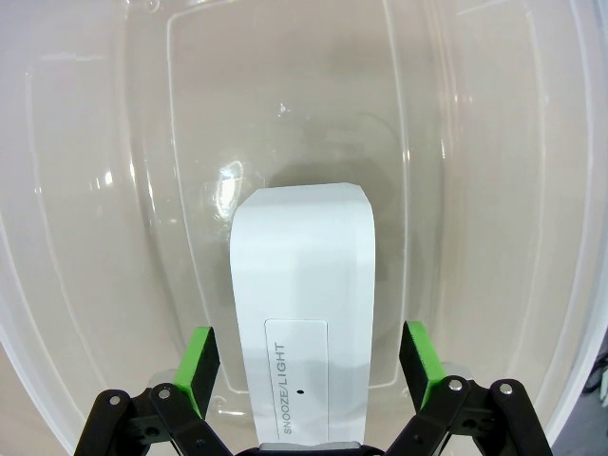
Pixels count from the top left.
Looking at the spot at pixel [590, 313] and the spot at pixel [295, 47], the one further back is the spot at pixel [295, 47].
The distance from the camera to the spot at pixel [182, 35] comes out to 15 cm.
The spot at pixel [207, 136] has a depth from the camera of 16 cm.
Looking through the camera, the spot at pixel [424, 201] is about 17 cm away.
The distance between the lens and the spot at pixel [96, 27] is 15 cm.
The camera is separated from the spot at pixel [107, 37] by 15 cm.
